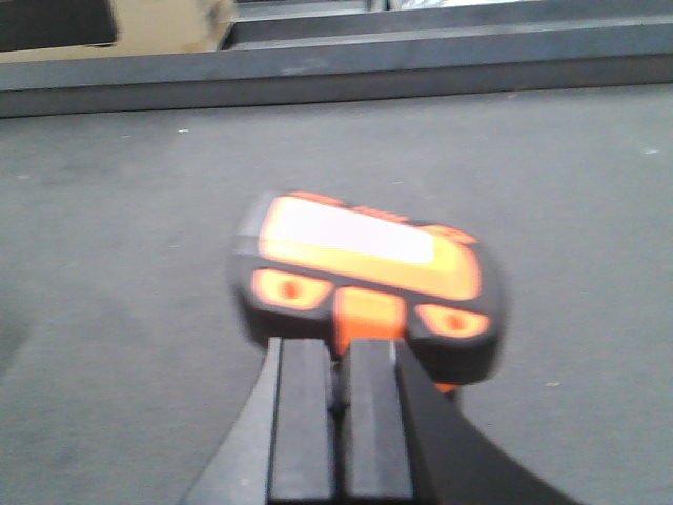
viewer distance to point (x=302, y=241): 18.7 cm
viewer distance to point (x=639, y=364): 34.9 cm
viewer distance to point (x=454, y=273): 19.1 cm
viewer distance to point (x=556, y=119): 63.7 cm
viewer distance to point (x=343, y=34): 91.3 cm
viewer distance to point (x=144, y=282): 46.0 cm
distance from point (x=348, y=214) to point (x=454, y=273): 4.6 cm
